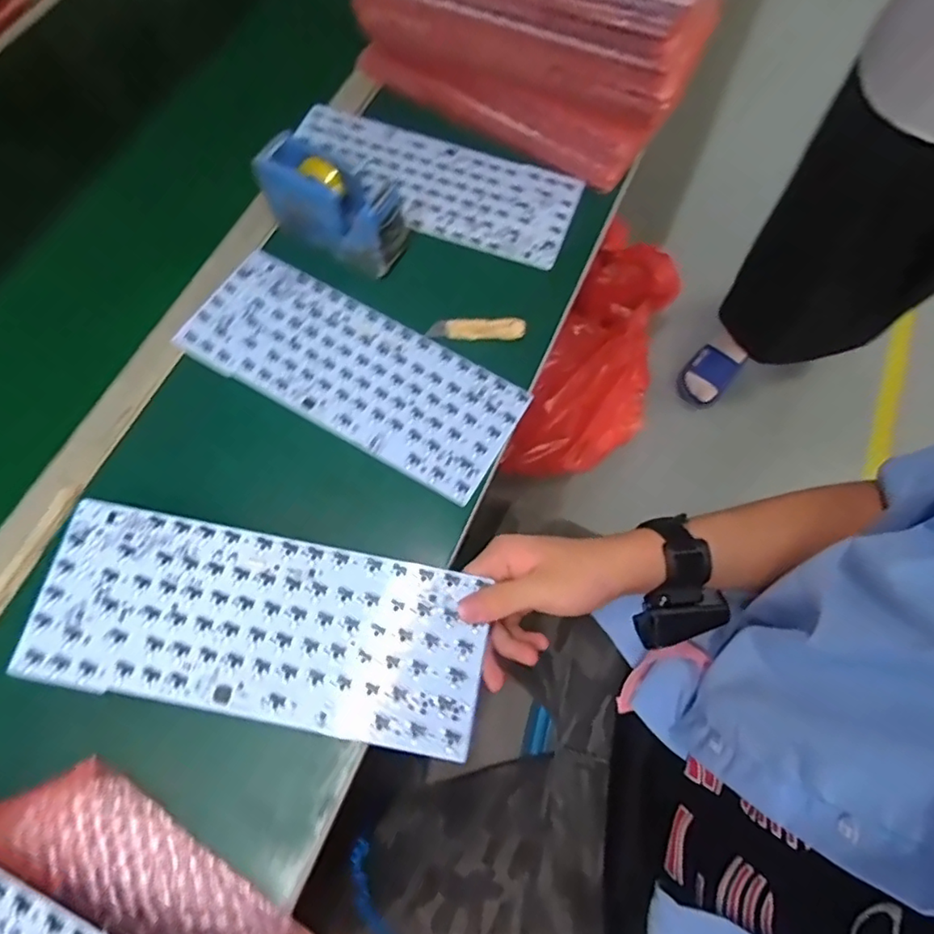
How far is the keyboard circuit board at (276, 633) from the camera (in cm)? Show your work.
Endpoints: (41, 585), (481, 669)
Actual size ≈ 31.1 cm
Size in pixels = √((481 - 41)² + (669 - 585)²) = 448 px
Focal length ≈ 580 px
Depth = focal length · actual size / size in pixels = 580 · 31.1 / 448 = 40.3 cm
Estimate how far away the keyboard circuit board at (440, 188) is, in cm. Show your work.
Endpoints: (295, 132), (572, 217)
Actual size ≈ 30.5 cm
Size in pixels = √((572 - 295)² + (217 - 132)²) = 290 px
Depth = focal length · actual size / size in pixels = 580 · 30.5 / 290 = 61.0 cm
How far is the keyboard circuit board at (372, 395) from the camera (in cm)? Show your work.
Endpoints: (211, 295), (500, 456)
Actual size ≈ 30.1 cm
Size in pixels = √((500 - 211)² + (456 - 295)²) = 331 px
Depth = focal length · actual size / size in pixels = 580 · 30.1 / 331 = 52.7 cm
